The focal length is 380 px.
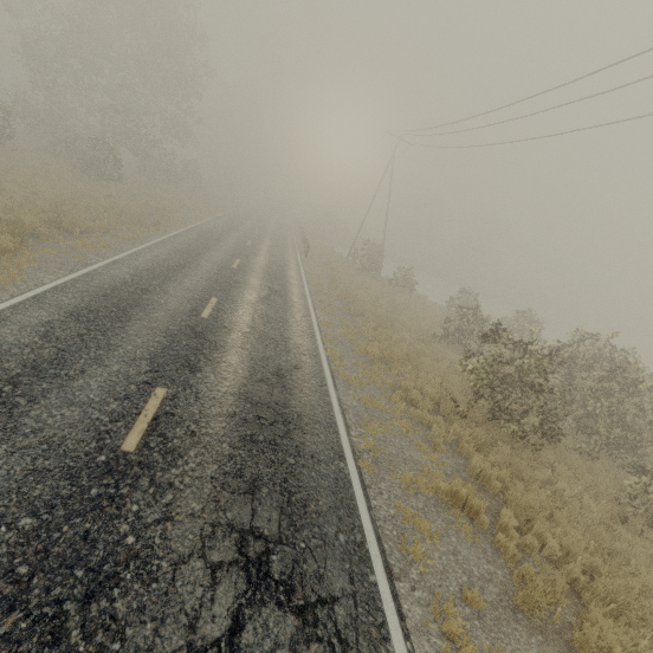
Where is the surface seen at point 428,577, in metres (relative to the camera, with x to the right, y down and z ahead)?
(1.48, 3.64, 5.33)

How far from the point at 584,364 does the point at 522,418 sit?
4613mm

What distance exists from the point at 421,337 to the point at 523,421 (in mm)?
8622

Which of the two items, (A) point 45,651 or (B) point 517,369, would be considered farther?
(B) point 517,369

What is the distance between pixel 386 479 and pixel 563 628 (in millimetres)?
3283

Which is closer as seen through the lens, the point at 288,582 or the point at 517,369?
the point at 288,582

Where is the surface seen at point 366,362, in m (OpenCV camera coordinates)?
(1.36, 1.25, 12.80)

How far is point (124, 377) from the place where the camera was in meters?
6.78

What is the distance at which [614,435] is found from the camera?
11.2m

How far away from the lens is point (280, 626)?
3815 mm

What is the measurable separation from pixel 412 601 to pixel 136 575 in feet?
11.2

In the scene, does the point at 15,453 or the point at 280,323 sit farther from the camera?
the point at 280,323

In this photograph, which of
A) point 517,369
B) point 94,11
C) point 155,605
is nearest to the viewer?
point 155,605

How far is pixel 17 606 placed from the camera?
3.20 metres

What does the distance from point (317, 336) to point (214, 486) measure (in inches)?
321

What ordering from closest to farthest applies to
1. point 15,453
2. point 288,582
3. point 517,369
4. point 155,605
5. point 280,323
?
point 155,605, point 288,582, point 15,453, point 517,369, point 280,323

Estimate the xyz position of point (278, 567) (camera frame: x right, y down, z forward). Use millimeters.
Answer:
(-568, 2880, 4425)

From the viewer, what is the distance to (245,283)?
51.3 ft

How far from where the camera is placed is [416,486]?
7.28 m

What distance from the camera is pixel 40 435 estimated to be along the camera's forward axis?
4970 mm
